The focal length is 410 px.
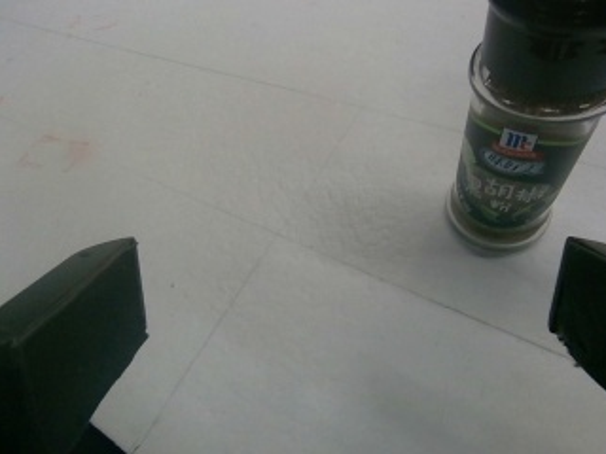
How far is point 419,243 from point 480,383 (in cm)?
6.2

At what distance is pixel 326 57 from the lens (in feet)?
0.871

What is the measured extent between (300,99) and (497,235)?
14.2cm

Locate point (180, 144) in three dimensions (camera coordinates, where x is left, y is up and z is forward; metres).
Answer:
(0.073, 0.049, 0.248)

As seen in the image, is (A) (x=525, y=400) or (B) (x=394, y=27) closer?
(A) (x=525, y=400)

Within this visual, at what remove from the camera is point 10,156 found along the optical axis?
0.275m

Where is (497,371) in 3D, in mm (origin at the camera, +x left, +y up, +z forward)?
(-72, -53, 150)

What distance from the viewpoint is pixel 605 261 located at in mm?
77

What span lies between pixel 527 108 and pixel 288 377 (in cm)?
12.6

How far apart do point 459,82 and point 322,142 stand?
86mm

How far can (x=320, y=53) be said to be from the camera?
0.881ft

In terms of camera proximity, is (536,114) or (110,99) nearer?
(536,114)

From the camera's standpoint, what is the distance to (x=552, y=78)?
0.338 ft

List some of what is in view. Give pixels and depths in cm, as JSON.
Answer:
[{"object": "spice jar", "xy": [533, 133], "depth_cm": 11.7}]

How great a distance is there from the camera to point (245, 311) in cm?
18.3

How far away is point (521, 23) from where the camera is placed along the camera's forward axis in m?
0.097

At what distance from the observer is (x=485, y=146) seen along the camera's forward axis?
0.434 ft
